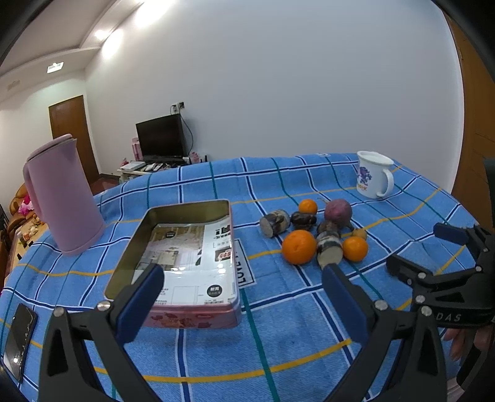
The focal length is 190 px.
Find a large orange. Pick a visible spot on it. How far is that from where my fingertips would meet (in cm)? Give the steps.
Where the fingertips would meet: at (242, 260), depth ≈ 13.1 cm
Large orange: at (299, 243), depth ≈ 22.9 cm
Forward = object depth - fingertip depth = 22.9 - 13.1 = 9.8 cm
Right of the fingertips ≈ 7.3 cm
Down from the fingertips ≈ 0.6 cm
Total distance = √(forward² + right² + down²) = √(9.8² + 7.3² + 0.6²) = 12.2 cm
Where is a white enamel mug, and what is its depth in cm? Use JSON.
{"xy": [375, 179], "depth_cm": 35.2}
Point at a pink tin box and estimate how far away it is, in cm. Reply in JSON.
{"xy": [188, 239], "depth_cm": 30.5}
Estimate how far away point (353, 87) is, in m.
0.890
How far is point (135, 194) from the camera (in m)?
0.395
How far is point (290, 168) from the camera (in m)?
0.444
